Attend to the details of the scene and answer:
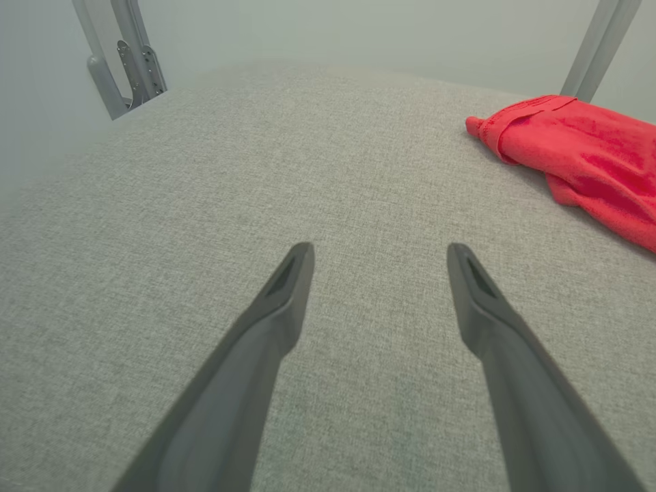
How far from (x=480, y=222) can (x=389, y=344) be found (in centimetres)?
9.8

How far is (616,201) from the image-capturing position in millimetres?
178

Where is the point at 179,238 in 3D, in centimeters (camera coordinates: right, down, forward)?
(-8.0, -0.4, 19.3)

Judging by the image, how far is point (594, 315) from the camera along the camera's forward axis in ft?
0.495

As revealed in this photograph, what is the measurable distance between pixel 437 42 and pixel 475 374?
0.663 metres

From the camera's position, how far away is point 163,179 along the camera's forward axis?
0.742ft

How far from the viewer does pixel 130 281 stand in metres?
0.177

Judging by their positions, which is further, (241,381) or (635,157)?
(635,157)

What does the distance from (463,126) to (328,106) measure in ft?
0.395

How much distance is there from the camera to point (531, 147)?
0.208 metres

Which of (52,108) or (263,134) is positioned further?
(52,108)

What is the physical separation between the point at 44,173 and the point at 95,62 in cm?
59.2

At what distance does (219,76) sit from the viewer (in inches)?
13.21

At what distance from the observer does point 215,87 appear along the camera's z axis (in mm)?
317

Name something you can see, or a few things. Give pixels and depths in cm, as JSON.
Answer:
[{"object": "garment", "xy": [637, 178], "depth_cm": 18.6}]

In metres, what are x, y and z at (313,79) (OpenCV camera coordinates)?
(-0.014, -0.170, 0.338)

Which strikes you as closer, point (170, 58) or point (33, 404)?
point (33, 404)

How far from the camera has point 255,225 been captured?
0.646 feet
